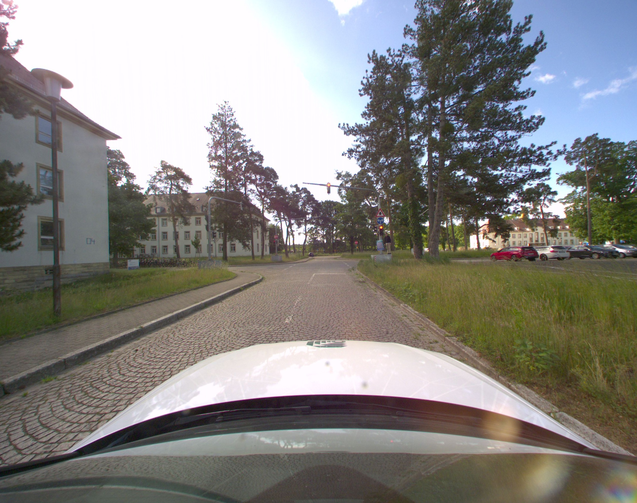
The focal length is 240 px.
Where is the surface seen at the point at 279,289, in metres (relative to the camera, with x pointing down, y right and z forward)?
(1.62, -1.81, 10.03)

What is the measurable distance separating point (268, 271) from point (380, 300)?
15.3 meters

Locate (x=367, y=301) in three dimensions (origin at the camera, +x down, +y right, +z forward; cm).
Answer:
(159, 140, 744)

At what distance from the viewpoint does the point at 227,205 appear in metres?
37.2

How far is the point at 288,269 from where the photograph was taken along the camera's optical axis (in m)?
22.1

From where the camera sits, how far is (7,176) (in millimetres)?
7072

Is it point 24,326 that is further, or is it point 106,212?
point 106,212

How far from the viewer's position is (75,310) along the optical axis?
5920 mm

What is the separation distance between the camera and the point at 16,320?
4.80m

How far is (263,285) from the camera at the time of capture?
1177 cm

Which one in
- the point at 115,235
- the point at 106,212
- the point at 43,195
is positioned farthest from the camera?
the point at 115,235

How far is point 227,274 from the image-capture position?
15.1 metres

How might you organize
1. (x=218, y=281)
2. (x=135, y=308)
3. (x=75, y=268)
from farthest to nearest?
(x=75, y=268)
(x=218, y=281)
(x=135, y=308)

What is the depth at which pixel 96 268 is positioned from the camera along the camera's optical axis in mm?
19432

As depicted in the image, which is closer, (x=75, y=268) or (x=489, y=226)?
(x=75, y=268)

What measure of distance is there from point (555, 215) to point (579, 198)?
333 inches

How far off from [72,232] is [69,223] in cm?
66

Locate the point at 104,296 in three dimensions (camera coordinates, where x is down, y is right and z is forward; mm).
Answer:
(1300, -6271, 6837)

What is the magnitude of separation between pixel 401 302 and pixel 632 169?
294ft

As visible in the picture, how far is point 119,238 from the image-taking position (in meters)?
35.2

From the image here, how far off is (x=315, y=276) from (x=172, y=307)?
876 cm

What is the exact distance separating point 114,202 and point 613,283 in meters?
45.5

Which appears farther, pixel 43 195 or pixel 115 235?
pixel 115 235
